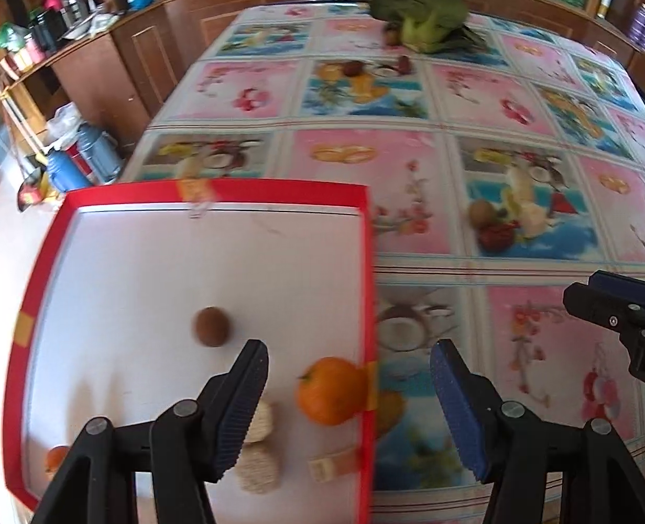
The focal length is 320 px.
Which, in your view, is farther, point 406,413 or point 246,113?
point 246,113

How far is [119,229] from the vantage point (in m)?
0.222

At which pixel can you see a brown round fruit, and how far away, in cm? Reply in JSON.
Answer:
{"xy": [212, 327], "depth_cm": 16.4}

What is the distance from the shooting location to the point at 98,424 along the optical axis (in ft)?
0.211

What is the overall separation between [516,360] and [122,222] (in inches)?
11.95

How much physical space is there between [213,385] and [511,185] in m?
0.257

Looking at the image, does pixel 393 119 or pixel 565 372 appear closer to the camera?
pixel 565 372

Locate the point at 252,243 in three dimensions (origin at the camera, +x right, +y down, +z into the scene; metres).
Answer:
(-0.047, -0.013, 0.213)

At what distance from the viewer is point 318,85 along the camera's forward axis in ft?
1.018

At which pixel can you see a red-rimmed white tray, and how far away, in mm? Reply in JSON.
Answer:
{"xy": [365, 286], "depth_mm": 180}

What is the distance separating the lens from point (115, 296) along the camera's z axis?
0.196m

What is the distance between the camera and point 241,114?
0.292m

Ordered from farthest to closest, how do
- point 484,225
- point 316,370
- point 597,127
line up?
point 597,127, point 484,225, point 316,370

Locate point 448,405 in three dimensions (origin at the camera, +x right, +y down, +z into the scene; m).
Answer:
(0.039, 0.046, 0.089)

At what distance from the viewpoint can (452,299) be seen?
7.48 inches

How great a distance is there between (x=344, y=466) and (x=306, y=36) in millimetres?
489

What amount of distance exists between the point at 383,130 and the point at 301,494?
0.280 metres

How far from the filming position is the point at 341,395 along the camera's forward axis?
5.48 inches

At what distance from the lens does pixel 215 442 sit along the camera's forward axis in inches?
2.71

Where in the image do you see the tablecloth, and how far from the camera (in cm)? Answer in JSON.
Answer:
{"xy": [509, 103], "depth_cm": 28.4}
